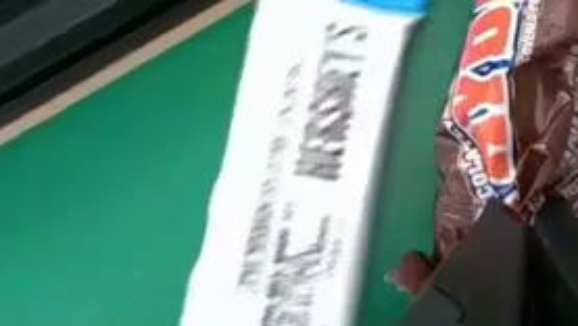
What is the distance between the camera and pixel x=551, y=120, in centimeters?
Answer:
9.8 centimeters.
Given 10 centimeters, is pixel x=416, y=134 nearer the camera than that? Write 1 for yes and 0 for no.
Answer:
0
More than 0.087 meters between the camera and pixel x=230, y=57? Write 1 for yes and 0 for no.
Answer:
1
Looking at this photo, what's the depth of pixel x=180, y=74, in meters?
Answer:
0.146 meters.
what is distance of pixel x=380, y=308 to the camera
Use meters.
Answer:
0.129 meters.
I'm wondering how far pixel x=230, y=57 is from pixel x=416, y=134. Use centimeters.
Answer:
4.2 centimeters.
